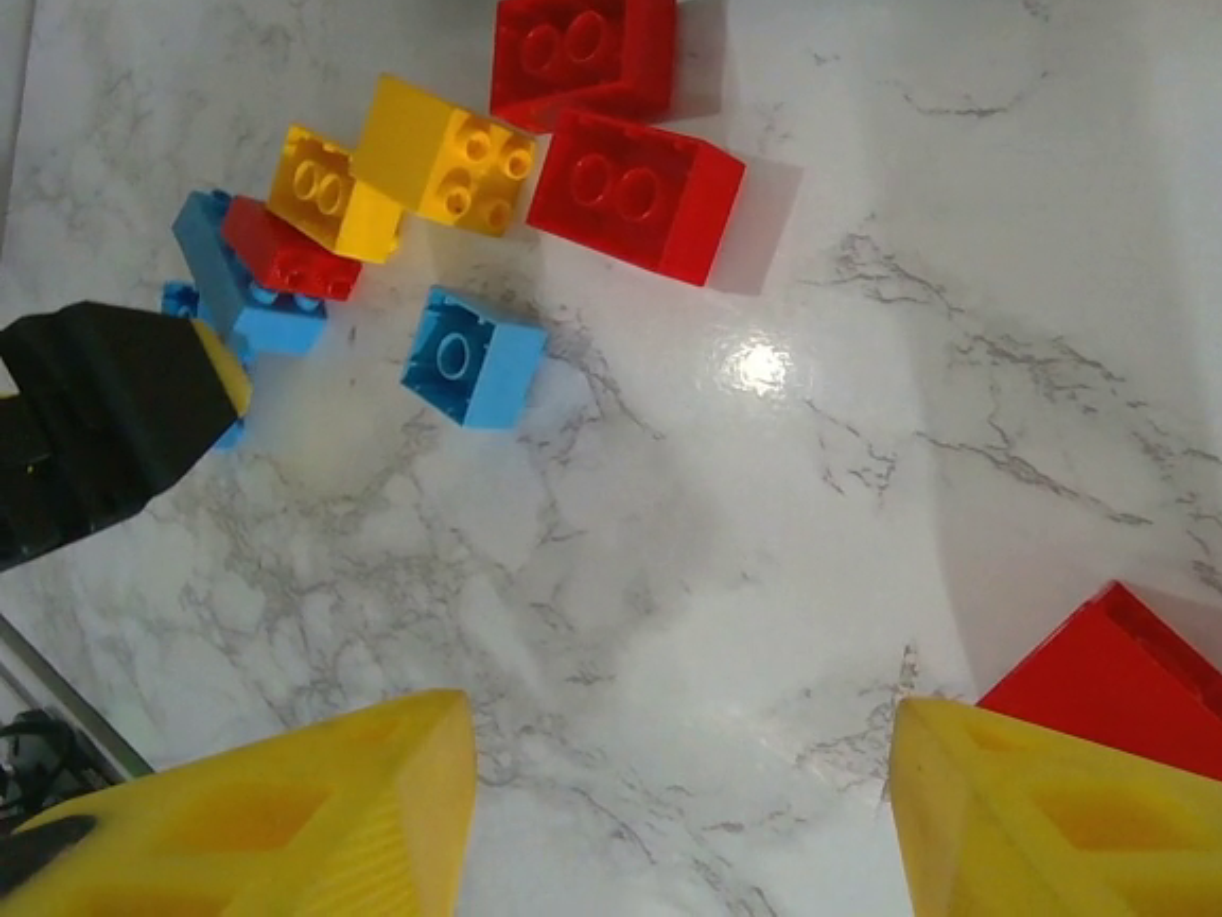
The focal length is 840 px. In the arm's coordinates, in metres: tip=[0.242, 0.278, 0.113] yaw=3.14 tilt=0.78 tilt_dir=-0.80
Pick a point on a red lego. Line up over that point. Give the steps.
Red lego: pixel (1125, 686)
Spot straight below the gripper: (956, 625)
Error right in the picture ~ 0.035 m
Error up in the picture ~ -0.003 m
Picture right, in the arm's axes = (cos(yaw), sin(yaw)) = (cos(3.14), sin(3.14)) = (-1.000, 0.002)
Picture up, in the arm's axes = (-sin(yaw), cos(yaw)) = (-0.002, -1.000)
Move = error right * picture right + error up * picture up = 0.035 * (-1.000, 0.002) + (-0.003) * (-0.002, -1.000) = (-0.035, 0.003) m
New position = tip + move = (0.242, 0.278) + (-0.035, 0.003) = (0.207, 0.281) m
Length of the move = sqrt((-0.035)**2 + 0.003**2) = 0.035 m
Lined up before the move (within 0.02 m)? 0.035 >= 0.02, so no
